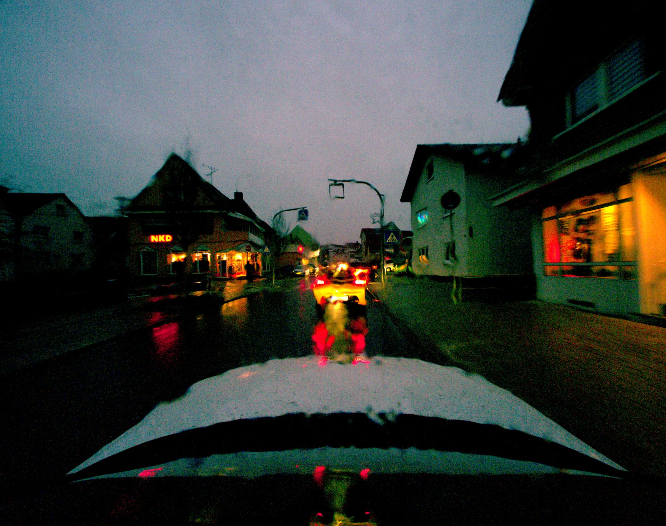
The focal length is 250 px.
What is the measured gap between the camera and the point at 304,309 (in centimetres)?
828

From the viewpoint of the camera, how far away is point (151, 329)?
22.3ft

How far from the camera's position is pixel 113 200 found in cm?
1084

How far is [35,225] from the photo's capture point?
81.2 ft

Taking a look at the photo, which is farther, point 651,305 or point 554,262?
point 554,262

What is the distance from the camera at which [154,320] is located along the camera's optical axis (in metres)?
7.50

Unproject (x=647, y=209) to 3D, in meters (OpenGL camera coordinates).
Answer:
(6.15, 1.02, -4.94)

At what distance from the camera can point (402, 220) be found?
13.1 m

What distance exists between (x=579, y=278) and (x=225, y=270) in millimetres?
25185

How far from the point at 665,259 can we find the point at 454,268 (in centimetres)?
893

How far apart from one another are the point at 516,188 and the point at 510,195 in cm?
32

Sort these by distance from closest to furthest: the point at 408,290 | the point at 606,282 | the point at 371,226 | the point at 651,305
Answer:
the point at 651,305 → the point at 606,282 → the point at 408,290 → the point at 371,226

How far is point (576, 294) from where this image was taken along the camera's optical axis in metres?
6.56

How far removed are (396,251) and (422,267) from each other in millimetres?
7294

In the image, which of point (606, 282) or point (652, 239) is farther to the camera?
point (606, 282)

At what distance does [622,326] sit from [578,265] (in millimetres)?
2321

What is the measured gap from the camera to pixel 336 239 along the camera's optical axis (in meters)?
7.82

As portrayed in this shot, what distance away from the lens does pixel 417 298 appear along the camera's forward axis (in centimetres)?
1001

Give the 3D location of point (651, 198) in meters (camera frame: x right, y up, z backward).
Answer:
(6.19, 1.23, -4.92)

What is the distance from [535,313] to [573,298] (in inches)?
60.6

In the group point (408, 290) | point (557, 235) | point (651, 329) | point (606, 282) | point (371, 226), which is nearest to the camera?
point (651, 329)

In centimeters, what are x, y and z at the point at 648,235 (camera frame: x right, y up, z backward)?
(616, 51, -493)

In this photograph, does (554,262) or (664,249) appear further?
(554,262)
